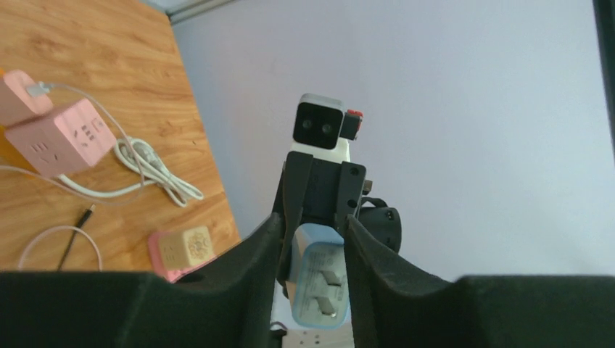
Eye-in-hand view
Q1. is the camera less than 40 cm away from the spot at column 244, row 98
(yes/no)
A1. no

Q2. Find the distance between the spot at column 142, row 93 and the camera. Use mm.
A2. 585 mm

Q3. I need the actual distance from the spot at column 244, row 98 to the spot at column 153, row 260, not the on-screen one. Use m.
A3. 0.467 m

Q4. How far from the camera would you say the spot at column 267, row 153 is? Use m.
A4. 0.827 m

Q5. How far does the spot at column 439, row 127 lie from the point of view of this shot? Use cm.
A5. 75.5 cm

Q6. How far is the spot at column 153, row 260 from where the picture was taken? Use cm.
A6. 49.5 cm

